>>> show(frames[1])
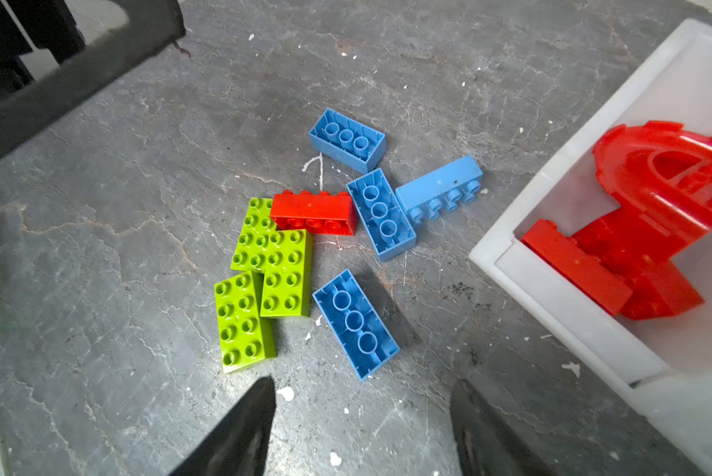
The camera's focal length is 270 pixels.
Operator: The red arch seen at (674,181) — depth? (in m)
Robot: ~0.158 metres
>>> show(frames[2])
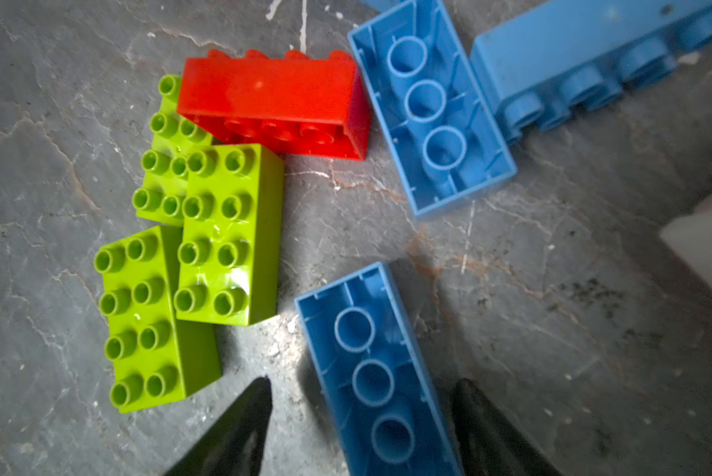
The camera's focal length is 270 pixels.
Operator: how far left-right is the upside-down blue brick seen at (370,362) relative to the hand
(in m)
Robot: Right by 0.003 metres
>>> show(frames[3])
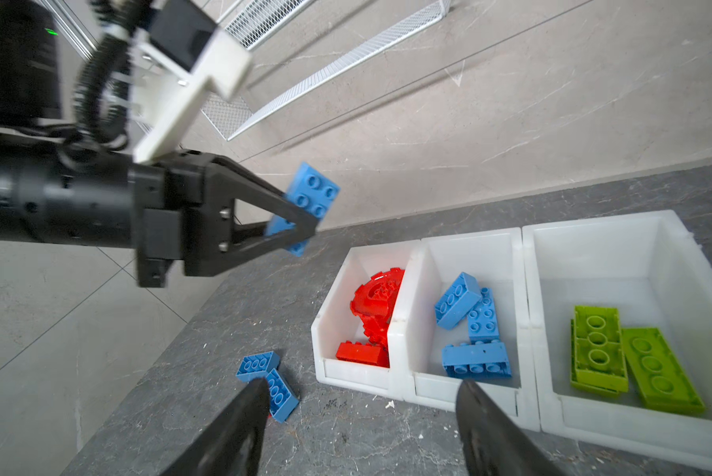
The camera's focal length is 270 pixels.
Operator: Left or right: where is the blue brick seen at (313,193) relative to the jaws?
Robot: Left
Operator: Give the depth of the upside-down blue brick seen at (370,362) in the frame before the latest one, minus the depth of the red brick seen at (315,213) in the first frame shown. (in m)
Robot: -0.119 metres
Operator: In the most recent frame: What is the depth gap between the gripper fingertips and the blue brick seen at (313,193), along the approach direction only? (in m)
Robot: ~0.136 metres
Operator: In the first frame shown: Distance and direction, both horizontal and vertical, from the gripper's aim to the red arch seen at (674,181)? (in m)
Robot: Right by 0.186 metres, up by 0.044 metres
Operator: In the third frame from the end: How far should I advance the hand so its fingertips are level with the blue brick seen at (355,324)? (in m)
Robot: ~0.080 metres
